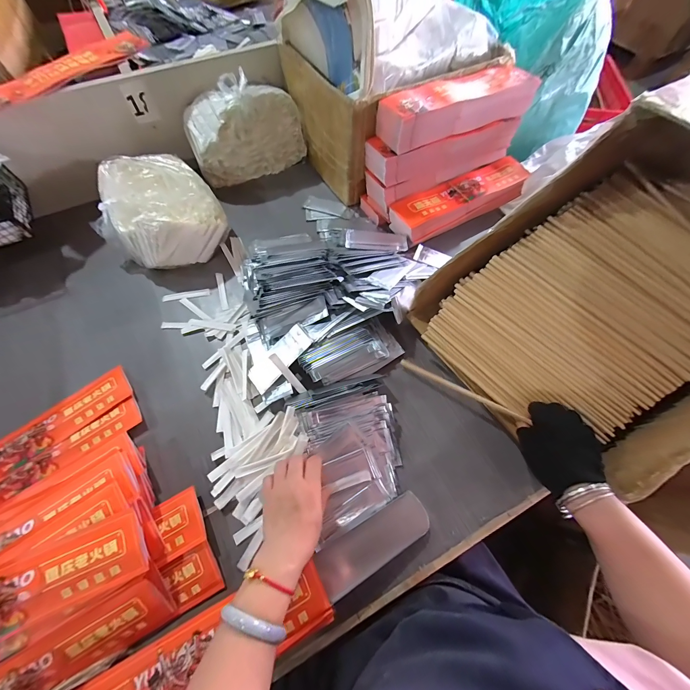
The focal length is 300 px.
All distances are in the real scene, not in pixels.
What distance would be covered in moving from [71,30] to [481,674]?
4.224ft

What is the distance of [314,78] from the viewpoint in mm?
565

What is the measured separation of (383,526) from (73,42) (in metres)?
1.348

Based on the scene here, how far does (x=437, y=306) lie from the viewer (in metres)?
0.540

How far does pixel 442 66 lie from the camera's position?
23.95 inches

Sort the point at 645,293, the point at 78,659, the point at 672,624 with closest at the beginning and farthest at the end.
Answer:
the point at 672,624 < the point at 78,659 < the point at 645,293

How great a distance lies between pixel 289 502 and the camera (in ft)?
1.166

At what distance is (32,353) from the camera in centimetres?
54.1

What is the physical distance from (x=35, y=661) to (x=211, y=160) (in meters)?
0.831

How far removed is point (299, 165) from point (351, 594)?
2.903ft

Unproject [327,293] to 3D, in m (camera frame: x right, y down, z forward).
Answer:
(-0.029, -0.088, 0.519)

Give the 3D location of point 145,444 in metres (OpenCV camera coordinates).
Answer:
(-0.313, 0.156, 0.473)

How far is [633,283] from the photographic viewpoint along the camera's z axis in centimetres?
44.6

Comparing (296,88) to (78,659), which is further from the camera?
(296,88)

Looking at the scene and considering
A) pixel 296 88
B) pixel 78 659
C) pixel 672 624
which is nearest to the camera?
pixel 672 624

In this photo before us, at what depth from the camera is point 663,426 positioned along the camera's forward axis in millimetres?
404

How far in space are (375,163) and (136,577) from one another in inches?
29.16

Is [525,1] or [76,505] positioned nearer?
[76,505]

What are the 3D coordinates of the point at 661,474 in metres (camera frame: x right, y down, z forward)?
(0.364, 0.149, 0.347)

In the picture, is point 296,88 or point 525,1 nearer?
point 296,88

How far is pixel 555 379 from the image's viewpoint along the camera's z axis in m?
0.456

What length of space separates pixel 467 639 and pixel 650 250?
22.10 inches

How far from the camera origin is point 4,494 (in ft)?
1.406
